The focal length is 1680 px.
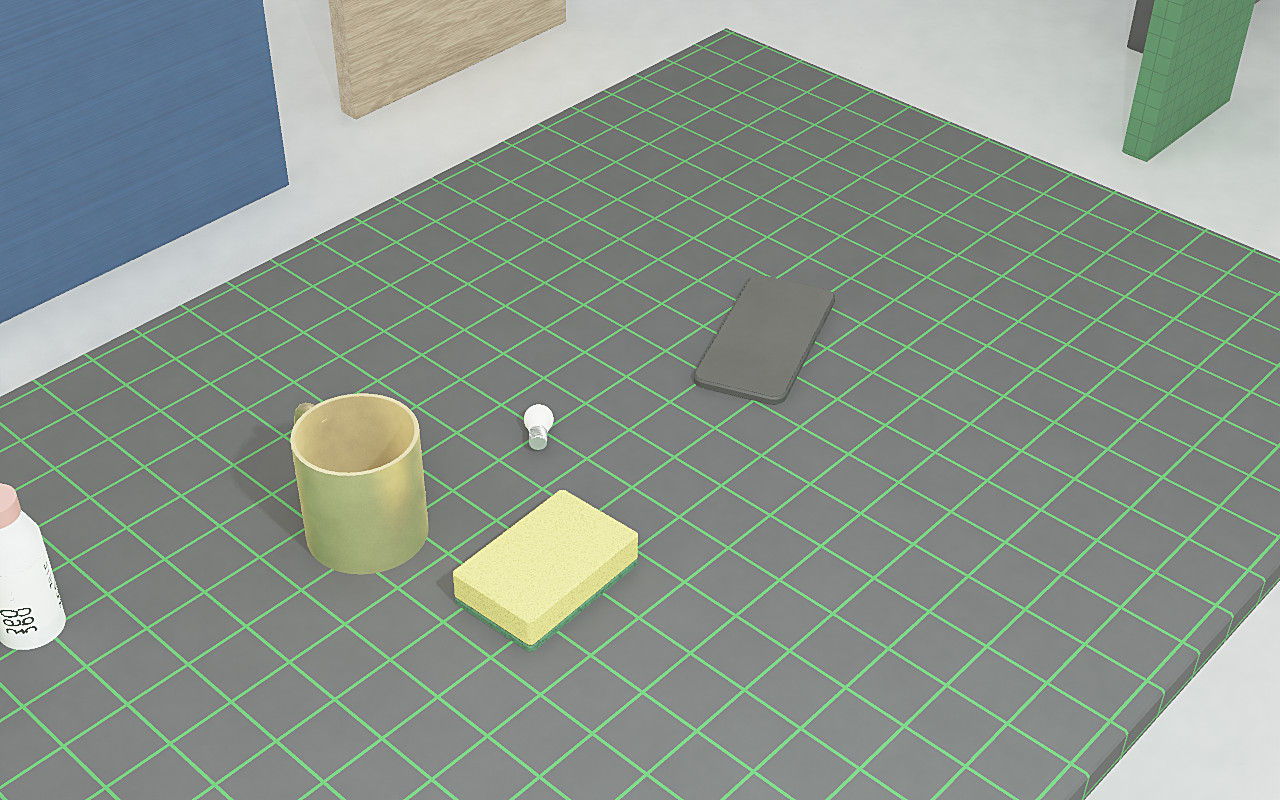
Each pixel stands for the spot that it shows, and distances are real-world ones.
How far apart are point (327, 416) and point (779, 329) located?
0.400m

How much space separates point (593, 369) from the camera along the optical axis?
136.1cm

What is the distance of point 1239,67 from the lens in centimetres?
322.6

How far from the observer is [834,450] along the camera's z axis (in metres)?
1.286

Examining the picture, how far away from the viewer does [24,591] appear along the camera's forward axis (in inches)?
42.93

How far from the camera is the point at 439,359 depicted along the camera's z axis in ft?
4.494

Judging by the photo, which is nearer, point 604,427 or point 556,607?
point 556,607

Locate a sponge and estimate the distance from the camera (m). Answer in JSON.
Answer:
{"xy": [545, 569], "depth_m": 1.139}

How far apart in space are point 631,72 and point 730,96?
151.2cm

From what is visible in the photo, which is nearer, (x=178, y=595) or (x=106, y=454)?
(x=178, y=595)

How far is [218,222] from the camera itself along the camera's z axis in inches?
109.27

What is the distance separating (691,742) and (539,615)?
13.2 cm

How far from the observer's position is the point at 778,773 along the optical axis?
1.046 metres

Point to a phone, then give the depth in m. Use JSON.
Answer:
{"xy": [765, 340], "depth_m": 1.380}

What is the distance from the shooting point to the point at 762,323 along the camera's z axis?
55.04 inches

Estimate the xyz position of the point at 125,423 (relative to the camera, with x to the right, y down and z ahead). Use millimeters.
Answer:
(-399, 18, 1303)

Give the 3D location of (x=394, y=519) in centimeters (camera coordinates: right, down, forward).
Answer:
(-16.9, 8.2, 115.7)

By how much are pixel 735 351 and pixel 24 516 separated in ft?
1.854
